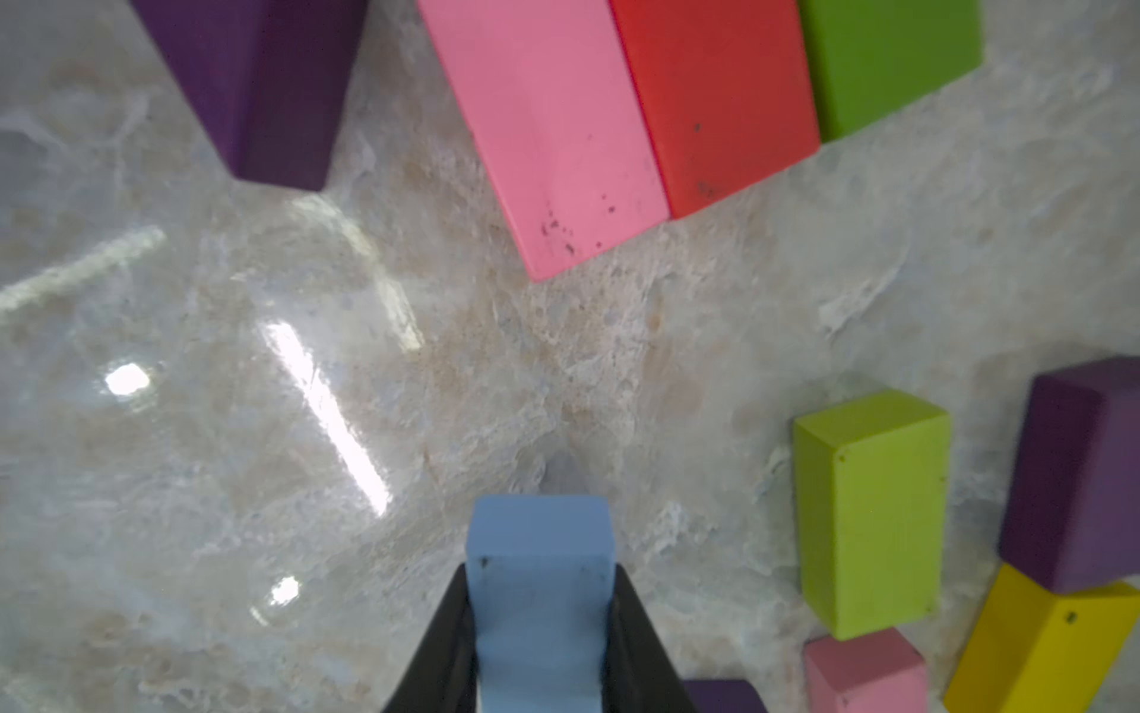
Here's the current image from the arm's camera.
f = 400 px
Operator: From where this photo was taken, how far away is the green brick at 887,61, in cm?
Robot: 7.3 cm
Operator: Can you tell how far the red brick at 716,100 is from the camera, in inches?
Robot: 2.9 in
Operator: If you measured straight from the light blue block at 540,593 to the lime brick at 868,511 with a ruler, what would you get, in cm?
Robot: 9.0 cm
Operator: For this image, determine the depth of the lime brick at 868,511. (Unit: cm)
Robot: 10.2 cm
